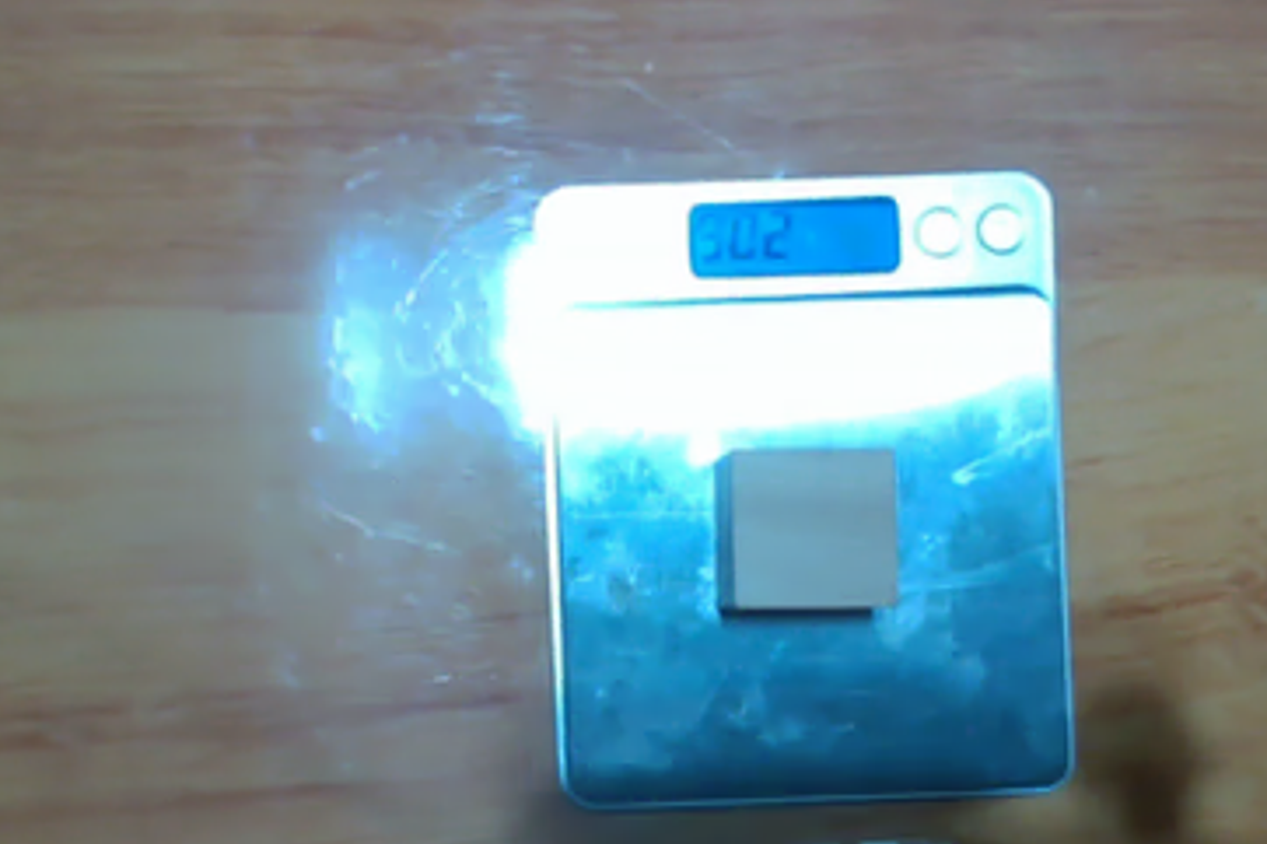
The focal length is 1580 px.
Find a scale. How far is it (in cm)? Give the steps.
Pixel: (645, 684)
Opposite edges: (779, 178), (803, 801)
Span in the image = sqrt((803 - 779)^2 + (801 - 178)^2) = 623 px
Physical span ≈ 12.7 cm
Depth = focal length * physical span / span in the image = 1580 * 12.7 / 623 = 32.2 cm
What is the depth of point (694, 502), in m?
0.319
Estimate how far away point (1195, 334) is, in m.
0.336
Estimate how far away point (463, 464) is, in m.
0.332
